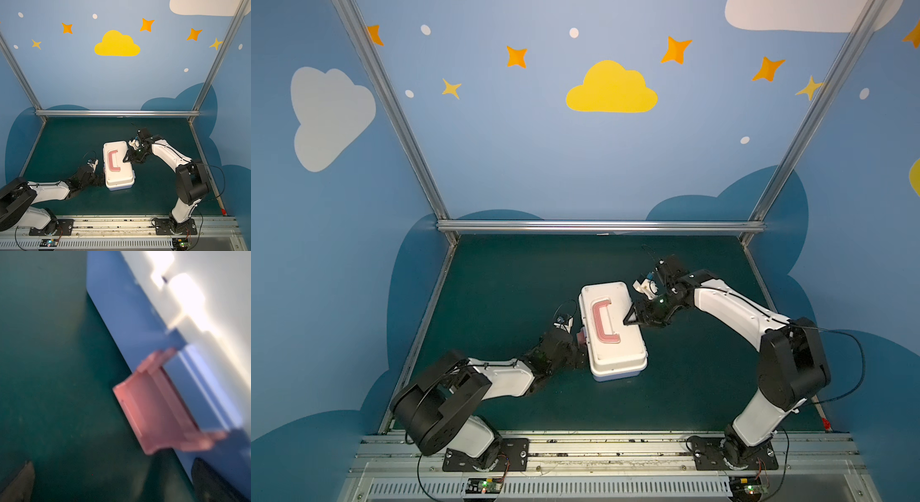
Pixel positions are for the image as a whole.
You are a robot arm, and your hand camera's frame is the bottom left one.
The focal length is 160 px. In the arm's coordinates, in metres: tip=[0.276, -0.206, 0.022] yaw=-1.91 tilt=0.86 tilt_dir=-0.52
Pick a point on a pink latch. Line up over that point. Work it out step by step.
Pink latch: at (154, 415)
Going straight down, the gripper lands at: (107, 458)
Offset right in the picture ≈ 0.021 m
Offset up in the picture ≈ 0.023 m
Picture right, in the arm's axes = (cos(yaw), sin(yaw)) = (cos(-1.91), sin(-1.91)) = (-0.333, -0.943)
Picture up, in the arm's axes = (-sin(yaw), cos(yaw)) = (0.943, -0.333)
Move = offset right × picture right + offset up × picture up = 0.021 × (-0.333, -0.943) + 0.023 × (0.943, -0.333) = (0.015, -0.027) m
Target = tip + move = (0.276, -0.206) + (0.015, -0.027) = (0.291, -0.233) m
Length of the move = √(0.015² + (-0.027)²) = 0.031 m
Lined up to begin with (within 0.02 m)? 0.031 ≥ 0.02, so no
